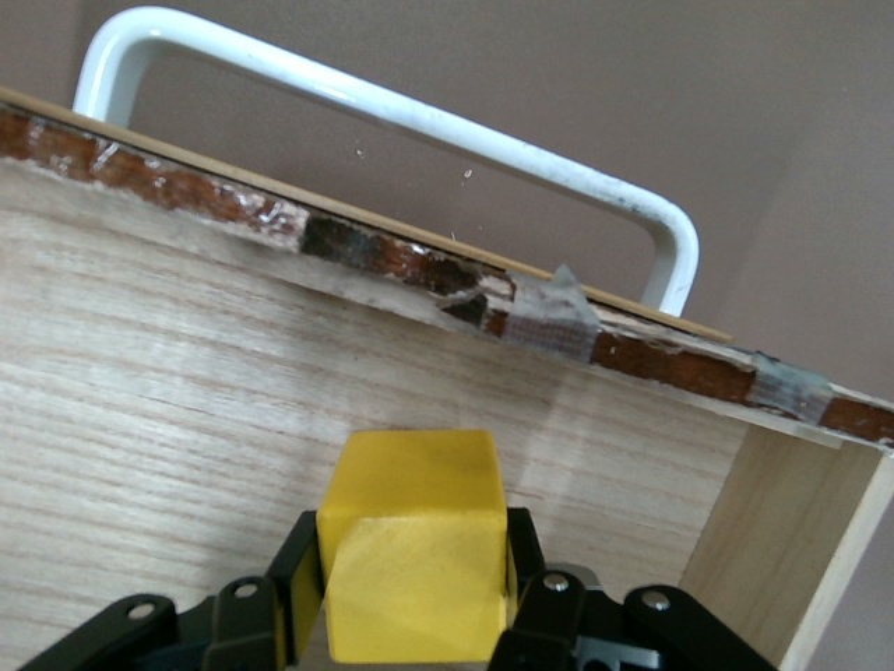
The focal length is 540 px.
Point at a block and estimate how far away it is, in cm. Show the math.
Pixel: (411, 543)
Edges: (319, 548), (510, 545)
Span in the image = √((510 − 319)² + (548 − 545)²) = 191 px
Actual span ≈ 4.9 cm
Distance from the camera = focal length × actual span / span in the image = 540 × 4.9 / 191 = 13.9 cm
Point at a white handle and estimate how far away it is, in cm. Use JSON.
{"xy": [405, 119], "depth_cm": 13.6}
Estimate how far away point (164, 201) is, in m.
0.097
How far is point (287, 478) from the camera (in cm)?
17.7
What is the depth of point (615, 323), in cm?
11.5
